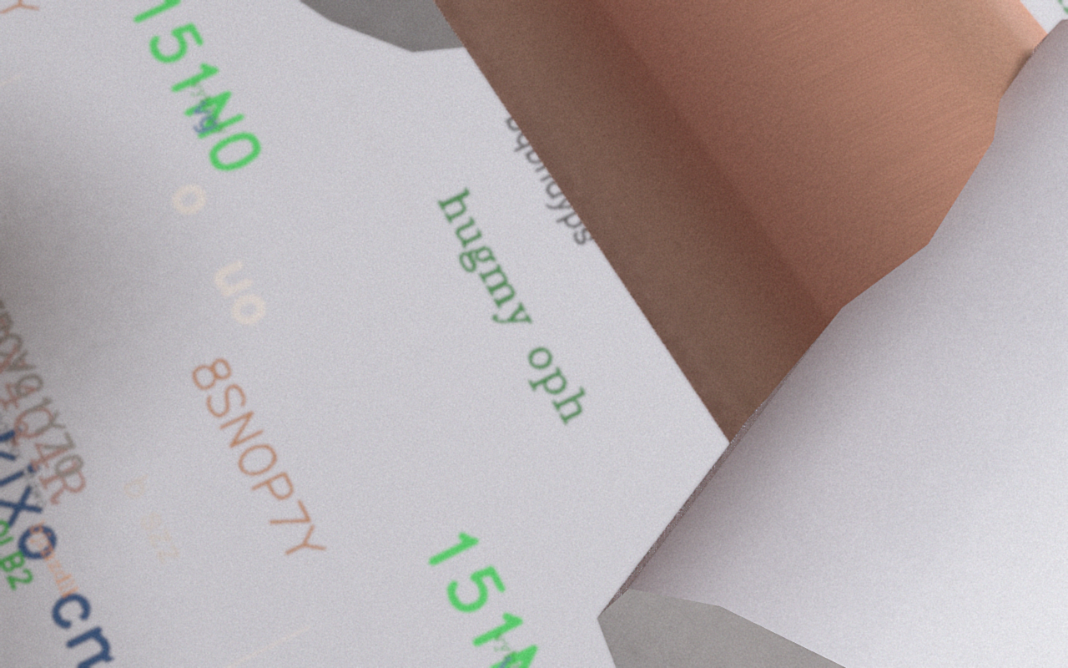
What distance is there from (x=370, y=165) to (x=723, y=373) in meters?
0.371

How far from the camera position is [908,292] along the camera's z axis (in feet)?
1.383

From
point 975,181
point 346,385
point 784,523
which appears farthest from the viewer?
point 346,385

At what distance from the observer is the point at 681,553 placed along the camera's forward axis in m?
0.413

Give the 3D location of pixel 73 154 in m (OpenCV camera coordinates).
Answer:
(-0.118, -0.046, 0.814)

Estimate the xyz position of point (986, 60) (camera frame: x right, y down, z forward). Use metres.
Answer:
(0.064, -0.039, 0.449)

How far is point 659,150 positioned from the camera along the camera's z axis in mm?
459

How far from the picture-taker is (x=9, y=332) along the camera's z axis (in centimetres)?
79.5

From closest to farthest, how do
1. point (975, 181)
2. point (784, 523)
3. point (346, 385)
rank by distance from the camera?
point (784, 523)
point (975, 181)
point (346, 385)

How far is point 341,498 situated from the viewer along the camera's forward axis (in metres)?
0.776

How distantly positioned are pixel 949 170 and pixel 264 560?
0.366m

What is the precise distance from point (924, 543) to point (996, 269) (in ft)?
0.139

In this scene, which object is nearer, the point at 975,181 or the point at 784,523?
the point at 784,523

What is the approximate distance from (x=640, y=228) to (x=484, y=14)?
52 mm

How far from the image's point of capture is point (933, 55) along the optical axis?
1.465 ft

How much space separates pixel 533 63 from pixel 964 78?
71mm

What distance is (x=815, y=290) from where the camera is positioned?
17.08 inches

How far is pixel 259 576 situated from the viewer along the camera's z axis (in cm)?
76.9

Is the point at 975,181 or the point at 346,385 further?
the point at 346,385

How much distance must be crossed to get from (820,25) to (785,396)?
0.196 feet

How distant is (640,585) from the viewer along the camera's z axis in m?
0.414

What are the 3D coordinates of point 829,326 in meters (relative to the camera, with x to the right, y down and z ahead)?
(0.040, -0.001, 0.429)
